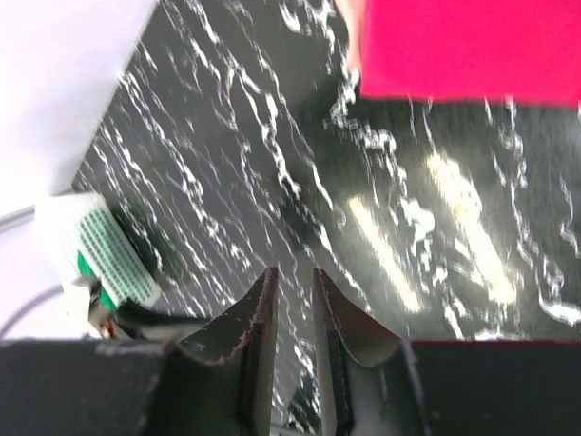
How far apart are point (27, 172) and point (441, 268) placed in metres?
0.76

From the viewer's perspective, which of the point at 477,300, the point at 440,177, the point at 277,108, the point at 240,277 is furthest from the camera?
the point at 240,277

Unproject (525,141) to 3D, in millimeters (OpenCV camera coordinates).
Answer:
(170, -56, 265)

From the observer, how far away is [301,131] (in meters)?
0.40

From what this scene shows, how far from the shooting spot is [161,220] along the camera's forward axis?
707mm

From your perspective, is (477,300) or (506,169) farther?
(477,300)

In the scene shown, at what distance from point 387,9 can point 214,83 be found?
0.27m

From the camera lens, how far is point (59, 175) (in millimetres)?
844

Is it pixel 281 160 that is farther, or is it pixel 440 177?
pixel 281 160

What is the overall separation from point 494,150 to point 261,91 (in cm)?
24.1

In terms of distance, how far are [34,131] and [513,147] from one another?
0.66 metres

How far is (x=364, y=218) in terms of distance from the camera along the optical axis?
1.285 ft

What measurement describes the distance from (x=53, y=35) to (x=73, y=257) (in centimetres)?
67.0

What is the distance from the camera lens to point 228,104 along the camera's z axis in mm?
449

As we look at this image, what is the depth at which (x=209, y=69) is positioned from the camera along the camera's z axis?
445 millimetres

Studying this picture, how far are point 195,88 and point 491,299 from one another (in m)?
0.41

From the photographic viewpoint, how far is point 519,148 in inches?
10.61

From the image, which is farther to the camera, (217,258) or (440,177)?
(217,258)

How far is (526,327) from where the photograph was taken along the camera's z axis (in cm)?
32.5

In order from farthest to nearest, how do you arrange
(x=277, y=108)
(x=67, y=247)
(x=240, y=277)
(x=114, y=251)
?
(x=67, y=247)
(x=114, y=251)
(x=240, y=277)
(x=277, y=108)

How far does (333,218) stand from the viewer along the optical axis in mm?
420

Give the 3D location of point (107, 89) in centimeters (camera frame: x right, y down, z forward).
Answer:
(-28.8, -20.3, 59.3)

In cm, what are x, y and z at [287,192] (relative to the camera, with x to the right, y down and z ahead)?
(-0.3, -3.0, 45.0)
